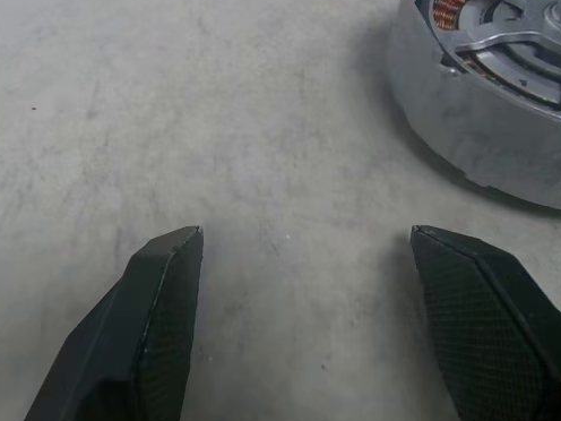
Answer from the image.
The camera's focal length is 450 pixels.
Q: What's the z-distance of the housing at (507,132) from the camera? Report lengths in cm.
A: Around 10 centimeters.
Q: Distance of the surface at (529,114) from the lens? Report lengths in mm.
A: Looks like 94 millimeters.
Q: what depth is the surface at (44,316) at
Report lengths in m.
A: It's 0.09 meters away.
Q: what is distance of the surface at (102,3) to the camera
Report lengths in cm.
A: Roughly 16 centimeters from the viewpoint.
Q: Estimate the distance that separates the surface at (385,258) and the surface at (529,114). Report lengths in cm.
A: It comes to 4 centimeters.
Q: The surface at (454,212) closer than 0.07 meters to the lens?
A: No
